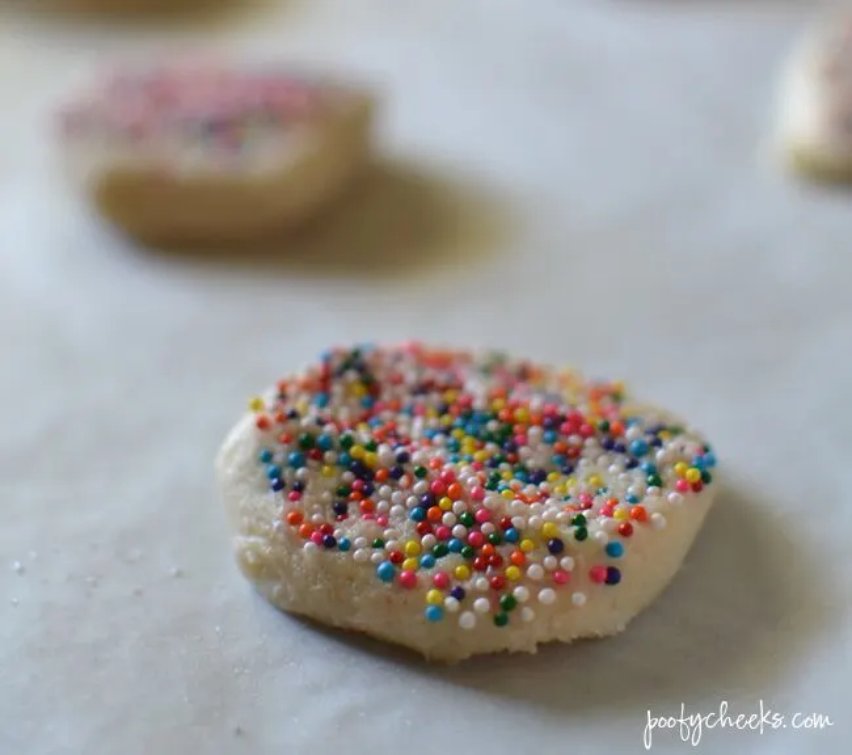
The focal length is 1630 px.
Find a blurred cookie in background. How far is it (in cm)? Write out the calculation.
Pixel: (214, 150)
Edges: (64, 155), (368, 142)
Size in the image = sqrt((368 - 64)**2 + (155 - 142)**2) = 304 px
Real size ~ 4.4 cm
Depth = focal length * real size / size in the image = 1630 * 4.4 / 304 = 23.6 cm
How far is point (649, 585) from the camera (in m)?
0.169
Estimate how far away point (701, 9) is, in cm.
30.6
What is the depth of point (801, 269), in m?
0.223
